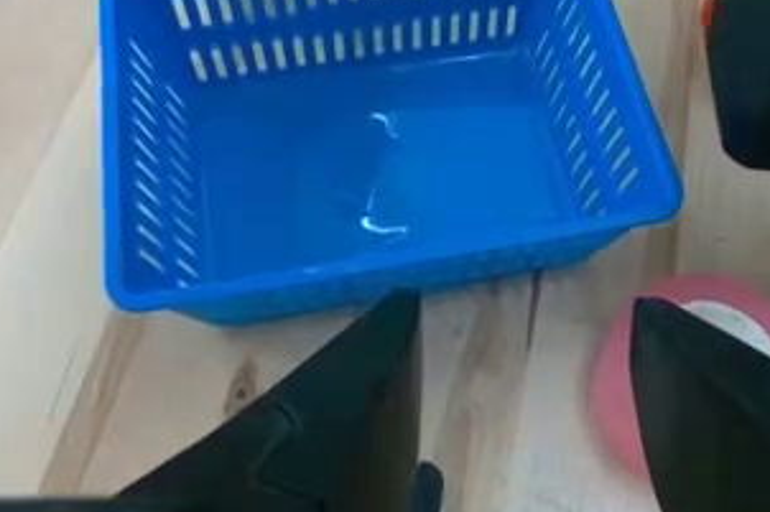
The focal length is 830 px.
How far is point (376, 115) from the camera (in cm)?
29.9
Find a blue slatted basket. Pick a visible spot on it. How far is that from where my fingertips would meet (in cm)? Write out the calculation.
Where the fingertips would meet: pixel (530, 331), depth ≈ 11.0 cm
Blue slatted basket: pixel (373, 115), depth ≈ 29.8 cm
Forward = object depth − fingertip depth = 29.8 − 11.0 = 18.8 cm
Right of the fingertips ≈ -3.9 cm
Down from the fingertips ≈ -4.5 cm
Distance = √(forward² + right² + down²) = √(18.8² + (-3.9)² + (-4.5)²) = 19.7 cm
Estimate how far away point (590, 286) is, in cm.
27.3
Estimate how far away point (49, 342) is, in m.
0.258
